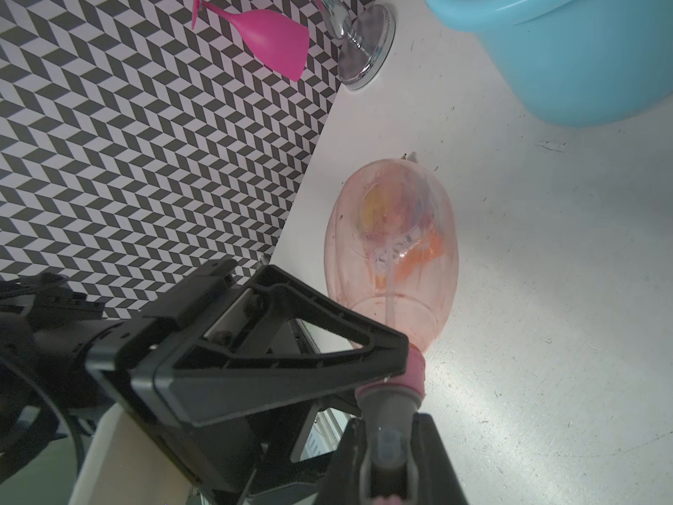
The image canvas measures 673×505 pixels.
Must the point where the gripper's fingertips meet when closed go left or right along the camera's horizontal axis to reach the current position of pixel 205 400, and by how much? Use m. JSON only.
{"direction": "left", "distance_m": 0.056}

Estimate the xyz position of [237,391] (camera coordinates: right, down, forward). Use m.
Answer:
(-0.034, 0.045, 0.101)

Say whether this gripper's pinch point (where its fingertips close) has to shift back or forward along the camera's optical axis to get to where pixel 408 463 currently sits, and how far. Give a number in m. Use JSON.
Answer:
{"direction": "back", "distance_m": 0.018}

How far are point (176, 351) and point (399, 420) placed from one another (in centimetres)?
8.0

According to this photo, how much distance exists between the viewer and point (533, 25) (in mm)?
160

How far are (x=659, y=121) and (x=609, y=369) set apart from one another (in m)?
0.199

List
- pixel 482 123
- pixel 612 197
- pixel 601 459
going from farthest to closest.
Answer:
pixel 482 123 → pixel 612 197 → pixel 601 459

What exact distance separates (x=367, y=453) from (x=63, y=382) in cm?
14.4

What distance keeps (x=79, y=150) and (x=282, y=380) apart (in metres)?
0.627

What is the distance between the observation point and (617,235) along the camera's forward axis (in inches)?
8.57

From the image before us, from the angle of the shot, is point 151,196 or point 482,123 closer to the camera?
point 482,123

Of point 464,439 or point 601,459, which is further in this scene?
point 464,439

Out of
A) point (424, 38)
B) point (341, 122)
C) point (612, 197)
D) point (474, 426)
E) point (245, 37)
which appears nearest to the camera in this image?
point (612, 197)

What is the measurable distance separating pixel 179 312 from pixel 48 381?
8.1 cm

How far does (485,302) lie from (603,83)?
0.198 metres

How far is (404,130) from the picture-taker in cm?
43.8

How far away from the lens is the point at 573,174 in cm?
25.1

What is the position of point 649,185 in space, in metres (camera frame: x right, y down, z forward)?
(0.261, -0.053, 0.208)

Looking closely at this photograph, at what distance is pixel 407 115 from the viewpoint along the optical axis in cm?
44.1

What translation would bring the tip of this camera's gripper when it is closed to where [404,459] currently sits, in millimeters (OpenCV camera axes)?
(9, 2, -15)

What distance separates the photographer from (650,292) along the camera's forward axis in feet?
0.641

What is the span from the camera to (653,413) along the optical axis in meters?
0.181

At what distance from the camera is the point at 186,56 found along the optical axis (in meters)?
0.533

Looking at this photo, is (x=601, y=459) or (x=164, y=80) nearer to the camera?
(x=601, y=459)

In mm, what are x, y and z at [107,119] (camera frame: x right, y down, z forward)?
(-383, -208, 531)

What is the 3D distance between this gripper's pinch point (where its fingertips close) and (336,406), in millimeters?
56

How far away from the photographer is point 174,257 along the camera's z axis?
0.692m
